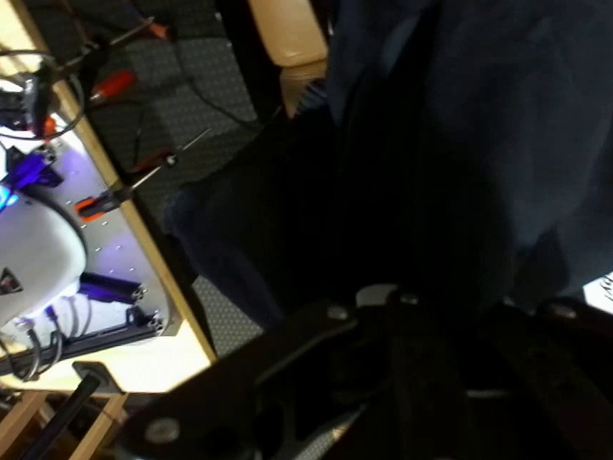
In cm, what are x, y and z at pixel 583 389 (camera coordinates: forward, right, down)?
(8.8, 4.7, 2.7)

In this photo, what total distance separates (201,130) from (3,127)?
0.878 metres

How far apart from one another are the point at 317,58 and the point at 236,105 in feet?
2.051

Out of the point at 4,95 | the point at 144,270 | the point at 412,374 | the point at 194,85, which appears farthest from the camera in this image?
the point at 194,85

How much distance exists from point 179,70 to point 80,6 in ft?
1.000

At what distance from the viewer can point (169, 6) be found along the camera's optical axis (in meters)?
1.340

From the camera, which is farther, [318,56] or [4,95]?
[318,56]

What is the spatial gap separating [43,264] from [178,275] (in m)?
0.196

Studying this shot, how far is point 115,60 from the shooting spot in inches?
58.60

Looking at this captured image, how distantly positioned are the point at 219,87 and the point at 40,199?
787 mm

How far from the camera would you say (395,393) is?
8.9cm

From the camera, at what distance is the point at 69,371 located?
3.283ft

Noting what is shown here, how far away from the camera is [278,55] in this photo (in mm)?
873

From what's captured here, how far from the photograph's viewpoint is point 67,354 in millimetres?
917

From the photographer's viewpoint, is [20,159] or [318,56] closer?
[20,159]

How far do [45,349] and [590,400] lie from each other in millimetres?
1021

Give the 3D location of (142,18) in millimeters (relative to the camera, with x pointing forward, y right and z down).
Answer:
(1385, -430, -556)

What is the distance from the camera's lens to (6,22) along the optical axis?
2.015ft

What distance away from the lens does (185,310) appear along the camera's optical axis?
81.9cm

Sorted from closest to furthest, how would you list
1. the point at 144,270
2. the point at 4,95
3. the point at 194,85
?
the point at 4,95
the point at 144,270
the point at 194,85

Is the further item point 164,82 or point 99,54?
point 164,82

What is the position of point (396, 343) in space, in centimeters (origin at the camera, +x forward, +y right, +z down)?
(10.4, 1.8, 2.3)

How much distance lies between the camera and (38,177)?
2.333ft
